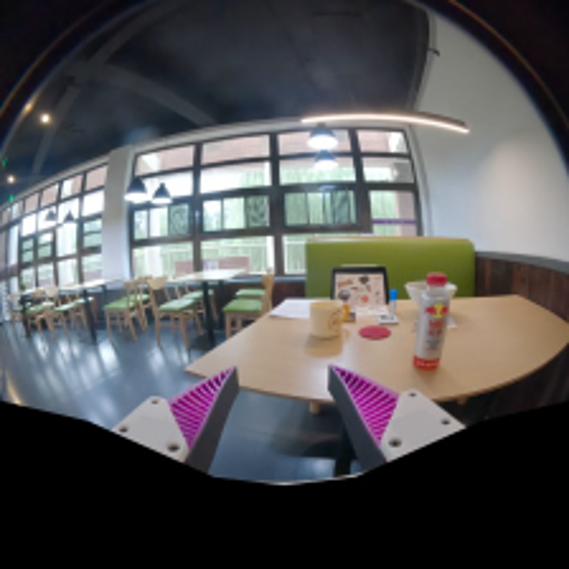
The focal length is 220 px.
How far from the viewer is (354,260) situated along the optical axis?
4.760 feet

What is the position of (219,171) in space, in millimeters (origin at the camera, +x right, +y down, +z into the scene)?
(-1108, -1872, 3266)

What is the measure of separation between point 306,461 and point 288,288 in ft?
8.259

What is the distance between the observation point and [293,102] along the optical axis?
244.5 cm

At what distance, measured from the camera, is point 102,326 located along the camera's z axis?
2676 mm

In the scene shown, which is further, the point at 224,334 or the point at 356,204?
the point at 356,204

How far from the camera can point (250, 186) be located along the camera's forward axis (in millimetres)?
3277

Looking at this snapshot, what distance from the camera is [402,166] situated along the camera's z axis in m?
2.750

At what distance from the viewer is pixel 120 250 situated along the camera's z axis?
2981 mm

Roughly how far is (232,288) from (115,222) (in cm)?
247.1

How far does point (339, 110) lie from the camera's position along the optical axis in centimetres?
257.1

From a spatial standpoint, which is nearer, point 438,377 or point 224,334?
point 438,377

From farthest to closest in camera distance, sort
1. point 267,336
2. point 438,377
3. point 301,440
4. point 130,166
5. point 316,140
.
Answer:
point 130,166 > point 316,140 > point 301,440 > point 267,336 > point 438,377

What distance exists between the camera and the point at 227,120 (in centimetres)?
282.4

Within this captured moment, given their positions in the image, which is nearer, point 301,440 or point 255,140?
point 301,440

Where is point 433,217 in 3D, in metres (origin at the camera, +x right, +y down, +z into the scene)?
(1.974, -0.887, 2.395)

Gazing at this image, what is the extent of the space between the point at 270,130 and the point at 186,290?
2875mm

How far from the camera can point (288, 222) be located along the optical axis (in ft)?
10.832

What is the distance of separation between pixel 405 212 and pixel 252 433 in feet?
10.902

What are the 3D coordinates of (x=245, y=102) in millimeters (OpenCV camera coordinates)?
(-596, -2638, 2379)

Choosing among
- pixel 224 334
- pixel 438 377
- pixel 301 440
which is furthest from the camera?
pixel 224 334

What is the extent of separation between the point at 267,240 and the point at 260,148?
155.2cm

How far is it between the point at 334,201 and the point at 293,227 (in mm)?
730
